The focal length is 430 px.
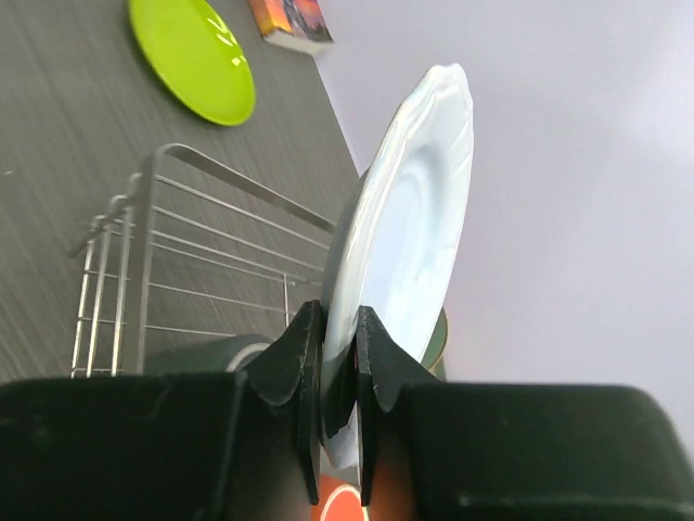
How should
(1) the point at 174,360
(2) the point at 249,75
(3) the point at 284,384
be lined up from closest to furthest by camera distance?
(3) the point at 284,384 < (1) the point at 174,360 < (2) the point at 249,75

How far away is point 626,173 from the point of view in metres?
0.582

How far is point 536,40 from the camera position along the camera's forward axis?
57.3cm

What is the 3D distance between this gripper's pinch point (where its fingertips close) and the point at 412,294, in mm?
56

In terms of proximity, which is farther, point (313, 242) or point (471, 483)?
point (313, 242)

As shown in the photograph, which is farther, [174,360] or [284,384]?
[174,360]

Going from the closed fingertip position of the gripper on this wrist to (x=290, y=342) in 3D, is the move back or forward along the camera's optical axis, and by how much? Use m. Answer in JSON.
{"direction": "back", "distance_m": 0.048}

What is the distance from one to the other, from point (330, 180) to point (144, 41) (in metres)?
0.298

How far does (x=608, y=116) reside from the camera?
569mm

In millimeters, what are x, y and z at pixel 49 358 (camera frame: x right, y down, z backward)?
(-180, 59, -253)

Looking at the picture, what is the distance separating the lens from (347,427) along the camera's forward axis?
120 mm

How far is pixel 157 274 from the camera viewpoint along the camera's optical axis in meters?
0.332

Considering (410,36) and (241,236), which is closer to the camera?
(241,236)

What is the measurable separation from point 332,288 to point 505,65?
60.3 centimetres

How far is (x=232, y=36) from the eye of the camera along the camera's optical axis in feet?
1.549

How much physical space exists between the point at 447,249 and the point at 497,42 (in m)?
0.513

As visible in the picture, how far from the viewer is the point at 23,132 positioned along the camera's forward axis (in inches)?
10.87

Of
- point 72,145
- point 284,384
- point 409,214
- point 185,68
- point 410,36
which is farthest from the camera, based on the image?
point 410,36

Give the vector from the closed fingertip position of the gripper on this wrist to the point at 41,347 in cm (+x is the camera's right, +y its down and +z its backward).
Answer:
(-18.1, 3.5, -10.2)

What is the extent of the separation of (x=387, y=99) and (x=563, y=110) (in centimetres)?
25.7

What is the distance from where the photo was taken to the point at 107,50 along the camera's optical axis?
1.150 ft

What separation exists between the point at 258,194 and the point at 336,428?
22.8 cm

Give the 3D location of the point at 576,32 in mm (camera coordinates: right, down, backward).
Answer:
(300, -300, -553)

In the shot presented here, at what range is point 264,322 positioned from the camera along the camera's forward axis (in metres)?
0.419

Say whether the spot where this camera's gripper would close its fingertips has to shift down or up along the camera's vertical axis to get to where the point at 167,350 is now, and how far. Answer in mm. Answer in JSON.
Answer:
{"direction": "down", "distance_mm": 50}

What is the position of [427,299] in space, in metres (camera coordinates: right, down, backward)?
(0.038, 0.019, -0.205)

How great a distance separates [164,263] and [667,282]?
0.663 metres
